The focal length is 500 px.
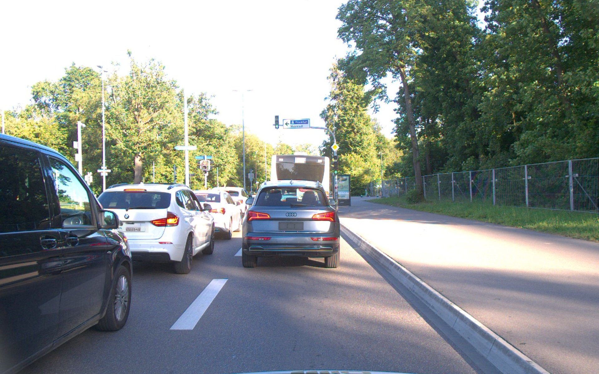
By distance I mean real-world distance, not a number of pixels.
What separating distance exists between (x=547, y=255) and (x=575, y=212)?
31.0 feet

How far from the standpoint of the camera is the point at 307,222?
888cm

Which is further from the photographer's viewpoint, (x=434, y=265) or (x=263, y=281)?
(x=434, y=265)

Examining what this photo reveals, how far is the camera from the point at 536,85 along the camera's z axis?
2369cm

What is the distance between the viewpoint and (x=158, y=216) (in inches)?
326

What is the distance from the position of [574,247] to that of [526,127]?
1635 cm

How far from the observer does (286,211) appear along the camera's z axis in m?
8.87

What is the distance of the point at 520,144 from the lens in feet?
79.6

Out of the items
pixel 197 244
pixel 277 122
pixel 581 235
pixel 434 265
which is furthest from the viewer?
pixel 277 122

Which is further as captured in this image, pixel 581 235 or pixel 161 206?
pixel 581 235

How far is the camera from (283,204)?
894 centimetres

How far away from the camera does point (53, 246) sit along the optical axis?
3.80 m

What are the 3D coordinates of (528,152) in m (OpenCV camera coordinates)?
(10.20, -1.36, 22.91)

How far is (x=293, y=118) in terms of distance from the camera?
3223 centimetres

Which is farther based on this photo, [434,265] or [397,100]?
[397,100]

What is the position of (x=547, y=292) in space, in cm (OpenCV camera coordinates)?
(306, 131, 636)

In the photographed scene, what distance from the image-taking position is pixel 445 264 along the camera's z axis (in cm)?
880

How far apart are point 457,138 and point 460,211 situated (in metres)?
12.1

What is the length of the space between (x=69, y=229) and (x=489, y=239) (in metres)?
10.4

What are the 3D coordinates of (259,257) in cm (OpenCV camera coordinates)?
(-85, 133, 950)

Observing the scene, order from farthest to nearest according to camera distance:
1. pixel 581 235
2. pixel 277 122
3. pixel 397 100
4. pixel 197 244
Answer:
pixel 397 100 → pixel 277 122 → pixel 581 235 → pixel 197 244

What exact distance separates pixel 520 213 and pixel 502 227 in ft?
10.4

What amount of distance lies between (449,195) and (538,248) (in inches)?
1002
